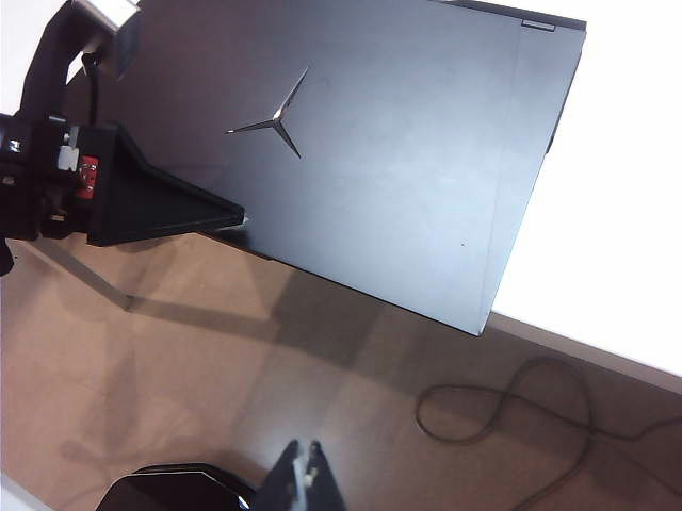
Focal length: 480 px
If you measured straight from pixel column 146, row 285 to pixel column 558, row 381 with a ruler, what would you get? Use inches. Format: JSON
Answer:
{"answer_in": 37.5}
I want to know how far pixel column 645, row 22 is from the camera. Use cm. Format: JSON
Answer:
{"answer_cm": 38.0}
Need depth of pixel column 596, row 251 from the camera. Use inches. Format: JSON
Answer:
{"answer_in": 11.7}
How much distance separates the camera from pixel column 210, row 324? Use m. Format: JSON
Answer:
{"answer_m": 1.118}
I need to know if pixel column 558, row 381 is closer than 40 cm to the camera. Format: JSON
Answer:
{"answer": false}
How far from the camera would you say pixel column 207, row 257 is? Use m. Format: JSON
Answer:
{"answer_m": 1.199}
